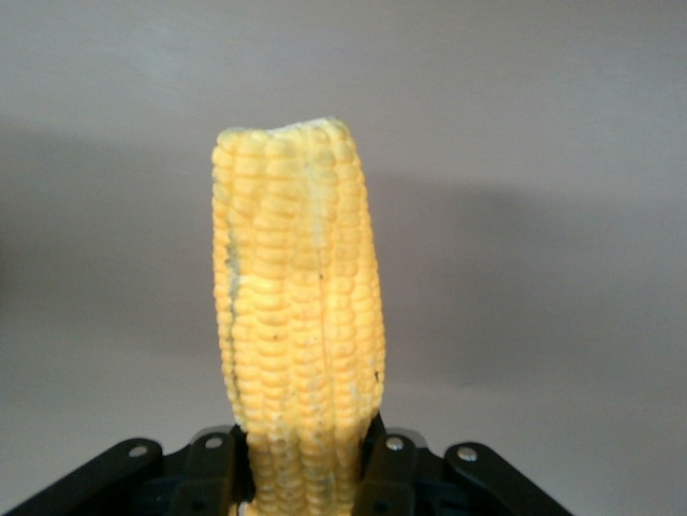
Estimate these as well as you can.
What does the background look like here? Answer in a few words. A plain grey surface with soft shadows
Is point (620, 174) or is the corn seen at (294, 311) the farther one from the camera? point (620, 174)
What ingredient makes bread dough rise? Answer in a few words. Yeast
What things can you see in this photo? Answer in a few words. A corn cob and black gripper jaws
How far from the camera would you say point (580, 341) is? 0.341 meters
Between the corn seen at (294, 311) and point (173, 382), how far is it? 0.301 meters
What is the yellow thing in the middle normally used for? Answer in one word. Eating
